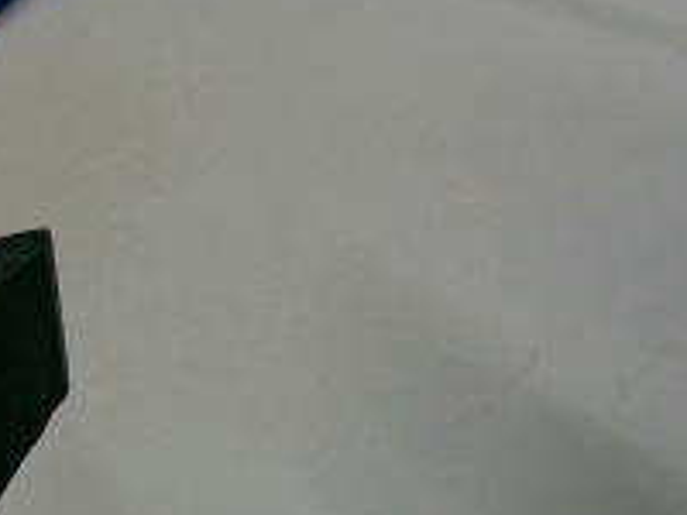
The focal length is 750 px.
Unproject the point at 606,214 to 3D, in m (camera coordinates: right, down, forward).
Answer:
(0.061, -0.010, 0.172)

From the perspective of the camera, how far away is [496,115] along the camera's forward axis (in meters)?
0.198

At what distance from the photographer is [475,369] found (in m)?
0.157

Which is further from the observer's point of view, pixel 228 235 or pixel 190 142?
pixel 190 142

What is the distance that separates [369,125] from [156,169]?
0.064m

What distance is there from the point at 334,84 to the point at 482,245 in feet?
0.250

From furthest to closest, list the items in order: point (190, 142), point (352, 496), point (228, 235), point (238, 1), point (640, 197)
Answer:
point (238, 1) → point (190, 142) → point (228, 235) → point (640, 197) → point (352, 496)

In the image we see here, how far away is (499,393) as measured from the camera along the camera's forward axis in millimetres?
152

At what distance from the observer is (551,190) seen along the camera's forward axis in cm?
17.9

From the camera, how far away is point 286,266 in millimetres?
185

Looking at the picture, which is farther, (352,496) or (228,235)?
(228,235)

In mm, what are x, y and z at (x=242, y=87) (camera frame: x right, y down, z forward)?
(-31, -53, 231)

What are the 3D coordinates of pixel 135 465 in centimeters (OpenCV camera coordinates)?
(-4.4, 4.4, 16.2)

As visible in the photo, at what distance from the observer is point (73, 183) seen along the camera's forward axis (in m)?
0.222

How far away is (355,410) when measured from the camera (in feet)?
0.518

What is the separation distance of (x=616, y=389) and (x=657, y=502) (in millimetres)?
22

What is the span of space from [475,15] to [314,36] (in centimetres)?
5.2

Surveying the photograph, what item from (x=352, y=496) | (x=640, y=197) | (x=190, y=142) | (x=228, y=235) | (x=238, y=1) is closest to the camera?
(x=352, y=496)

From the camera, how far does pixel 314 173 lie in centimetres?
20.1

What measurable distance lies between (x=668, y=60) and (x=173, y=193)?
140 mm

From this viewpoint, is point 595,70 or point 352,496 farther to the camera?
point 595,70

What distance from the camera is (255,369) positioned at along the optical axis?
169 mm

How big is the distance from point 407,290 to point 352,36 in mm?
100
